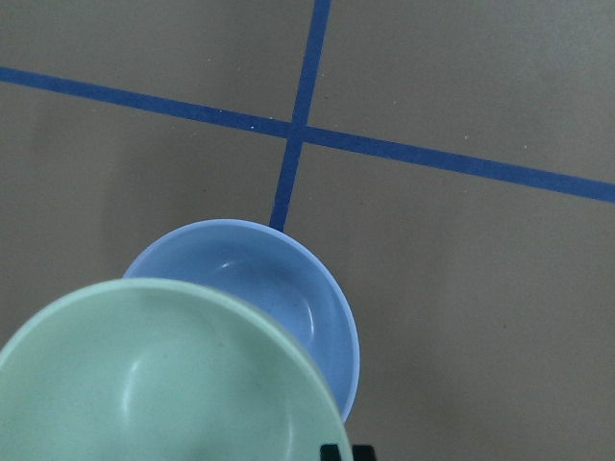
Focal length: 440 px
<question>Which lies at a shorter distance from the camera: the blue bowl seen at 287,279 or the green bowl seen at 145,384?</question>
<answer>the green bowl</answer>
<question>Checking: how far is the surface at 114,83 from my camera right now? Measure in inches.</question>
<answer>roughly 11.5 in</answer>
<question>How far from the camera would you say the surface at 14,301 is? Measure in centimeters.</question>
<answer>roughly 30.9 cm</answer>
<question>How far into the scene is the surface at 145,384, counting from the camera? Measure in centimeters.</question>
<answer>roughly 18.9 cm</answer>
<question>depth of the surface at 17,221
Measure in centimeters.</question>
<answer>roughly 30.8 cm</answer>
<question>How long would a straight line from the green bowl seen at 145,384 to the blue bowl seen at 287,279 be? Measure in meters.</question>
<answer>roughly 0.098 m</answer>
